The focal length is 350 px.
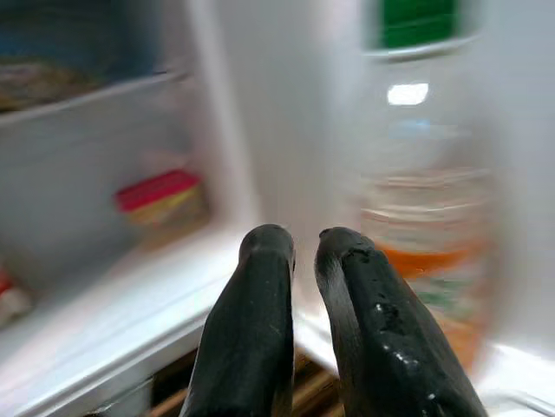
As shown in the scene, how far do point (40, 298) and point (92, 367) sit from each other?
0.139 m

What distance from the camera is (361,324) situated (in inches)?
2.45

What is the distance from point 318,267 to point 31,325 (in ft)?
1.250

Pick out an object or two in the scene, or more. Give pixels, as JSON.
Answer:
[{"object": "bottle", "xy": [429, 174]}]

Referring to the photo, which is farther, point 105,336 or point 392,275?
point 105,336

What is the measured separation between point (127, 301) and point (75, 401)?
94mm

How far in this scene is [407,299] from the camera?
6.4cm

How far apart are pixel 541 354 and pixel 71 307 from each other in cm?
39.7

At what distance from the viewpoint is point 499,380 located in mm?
170

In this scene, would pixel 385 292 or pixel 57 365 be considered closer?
pixel 385 292

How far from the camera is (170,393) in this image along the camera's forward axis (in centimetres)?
29.6

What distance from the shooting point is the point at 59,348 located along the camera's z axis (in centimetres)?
31.6

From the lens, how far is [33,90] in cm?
37.7

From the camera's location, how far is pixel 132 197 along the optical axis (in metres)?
0.441

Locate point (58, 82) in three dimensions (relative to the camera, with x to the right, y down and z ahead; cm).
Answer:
(-24.3, -13.5, 39.1)

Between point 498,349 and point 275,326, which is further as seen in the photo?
point 498,349

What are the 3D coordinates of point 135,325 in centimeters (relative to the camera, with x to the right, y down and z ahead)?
(-13.0, 11.2, 32.4)

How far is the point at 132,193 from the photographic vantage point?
446mm
